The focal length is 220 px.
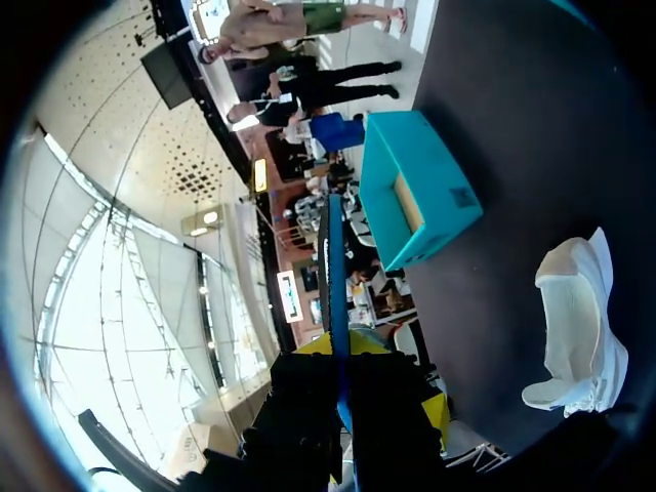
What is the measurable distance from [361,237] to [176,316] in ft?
16.085

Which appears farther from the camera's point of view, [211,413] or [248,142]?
[248,142]

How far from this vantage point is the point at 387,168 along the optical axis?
25.13 inches

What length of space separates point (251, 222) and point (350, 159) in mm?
4316

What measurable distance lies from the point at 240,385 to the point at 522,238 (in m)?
6.814

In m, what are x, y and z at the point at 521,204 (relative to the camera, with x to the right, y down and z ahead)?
(0.281, -0.075, 0.247)

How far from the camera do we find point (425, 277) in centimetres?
70.0

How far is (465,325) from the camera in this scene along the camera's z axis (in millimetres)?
490

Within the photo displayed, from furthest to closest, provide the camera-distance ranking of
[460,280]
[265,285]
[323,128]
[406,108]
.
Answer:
1. [265,285]
2. [323,128]
3. [406,108]
4. [460,280]

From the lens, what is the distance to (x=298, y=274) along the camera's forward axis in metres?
7.422

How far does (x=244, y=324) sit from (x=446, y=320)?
266.08 inches

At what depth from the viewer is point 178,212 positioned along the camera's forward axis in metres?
4.909

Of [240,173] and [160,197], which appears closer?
[160,197]

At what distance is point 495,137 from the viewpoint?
0.251 m

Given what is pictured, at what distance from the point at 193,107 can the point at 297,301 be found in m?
7.639

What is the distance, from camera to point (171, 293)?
397.0cm

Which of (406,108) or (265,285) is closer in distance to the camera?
(406,108)

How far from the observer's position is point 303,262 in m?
7.523

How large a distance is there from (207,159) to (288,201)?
10.218ft

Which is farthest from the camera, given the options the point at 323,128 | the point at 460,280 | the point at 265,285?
the point at 265,285

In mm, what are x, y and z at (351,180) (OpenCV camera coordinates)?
(199, -1650, 4816)

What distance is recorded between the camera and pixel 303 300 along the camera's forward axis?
23.770 ft

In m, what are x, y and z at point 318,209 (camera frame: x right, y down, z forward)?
(-0.515, -0.908, 4.529)
